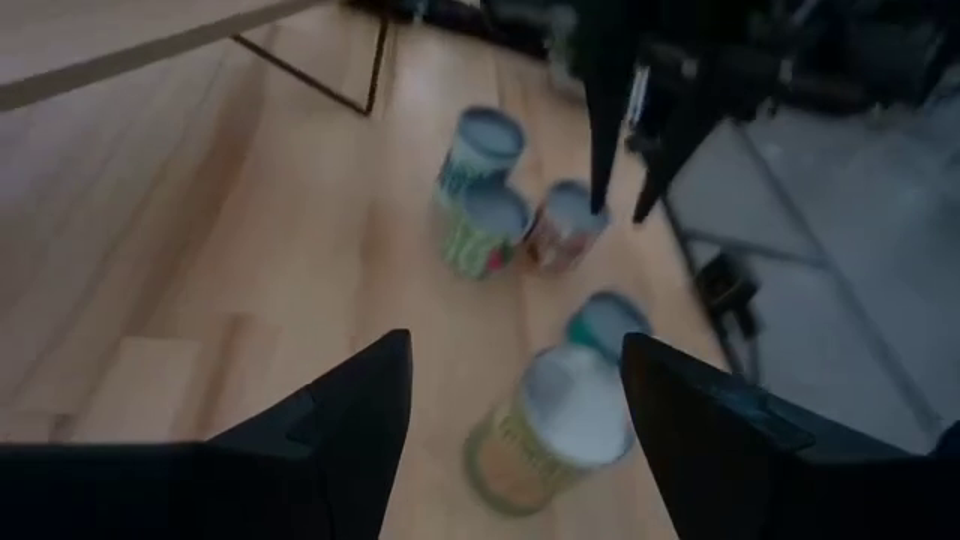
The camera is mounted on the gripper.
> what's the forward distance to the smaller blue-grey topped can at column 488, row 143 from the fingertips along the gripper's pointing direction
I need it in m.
The smaller blue-grey topped can at column 488, row 143 is 0.326 m ahead.
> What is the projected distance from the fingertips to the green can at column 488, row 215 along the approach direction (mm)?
Around 287 mm to go.
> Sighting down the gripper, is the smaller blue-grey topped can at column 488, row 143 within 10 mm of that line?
no
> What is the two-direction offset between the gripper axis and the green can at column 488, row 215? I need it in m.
The sideways and vertical offset from the gripper's axis to the green can at column 488, row 215 is 0.007 m left and 0.033 m down.
